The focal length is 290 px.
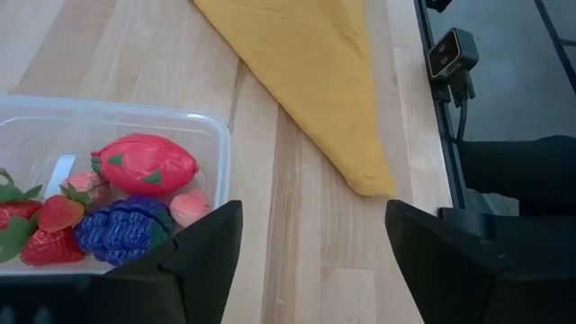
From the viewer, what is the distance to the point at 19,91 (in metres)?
0.25

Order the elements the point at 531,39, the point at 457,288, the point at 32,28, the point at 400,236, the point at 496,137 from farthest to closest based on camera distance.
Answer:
the point at 531,39, the point at 496,137, the point at 32,28, the point at 400,236, the point at 457,288

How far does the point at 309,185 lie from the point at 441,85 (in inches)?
8.60

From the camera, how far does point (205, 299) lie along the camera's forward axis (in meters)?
0.07

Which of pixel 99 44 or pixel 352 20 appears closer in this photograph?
pixel 99 44

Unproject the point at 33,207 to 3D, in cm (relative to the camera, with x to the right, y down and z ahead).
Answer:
(-17.5, 2.9, 19.6)

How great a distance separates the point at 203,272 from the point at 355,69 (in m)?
0.31

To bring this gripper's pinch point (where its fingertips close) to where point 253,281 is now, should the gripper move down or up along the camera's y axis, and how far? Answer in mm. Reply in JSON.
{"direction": "down", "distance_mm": 72}

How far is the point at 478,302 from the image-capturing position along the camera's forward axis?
6.2 centimetres

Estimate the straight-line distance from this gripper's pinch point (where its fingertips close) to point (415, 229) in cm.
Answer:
3.6

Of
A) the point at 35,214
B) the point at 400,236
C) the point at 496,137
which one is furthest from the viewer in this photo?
the point at 496,137

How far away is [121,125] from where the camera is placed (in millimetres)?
220

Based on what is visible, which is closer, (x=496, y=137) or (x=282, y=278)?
(x=282, y=278)

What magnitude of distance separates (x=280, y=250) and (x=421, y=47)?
0.33m

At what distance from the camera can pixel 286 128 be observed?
0.29m

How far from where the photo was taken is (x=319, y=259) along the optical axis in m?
0.24

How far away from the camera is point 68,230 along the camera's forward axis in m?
0.19

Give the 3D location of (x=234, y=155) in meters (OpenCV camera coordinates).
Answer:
(-0.051, -0.008, 0.266)

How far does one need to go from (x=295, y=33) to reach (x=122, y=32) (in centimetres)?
18.5

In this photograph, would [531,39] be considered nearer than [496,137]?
No

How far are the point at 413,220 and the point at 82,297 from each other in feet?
0.27

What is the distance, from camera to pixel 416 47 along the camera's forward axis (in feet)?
1.25

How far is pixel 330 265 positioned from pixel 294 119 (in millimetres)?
139

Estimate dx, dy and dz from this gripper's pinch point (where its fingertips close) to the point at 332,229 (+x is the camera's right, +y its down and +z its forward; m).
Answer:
(0.027, 0.038, 0.146)

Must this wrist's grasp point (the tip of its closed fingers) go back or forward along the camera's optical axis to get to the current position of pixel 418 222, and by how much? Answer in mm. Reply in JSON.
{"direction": "back", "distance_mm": 25}

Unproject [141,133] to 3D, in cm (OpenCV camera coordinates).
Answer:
(-11.6, -2.4, 22.7)

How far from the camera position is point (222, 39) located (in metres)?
0.32
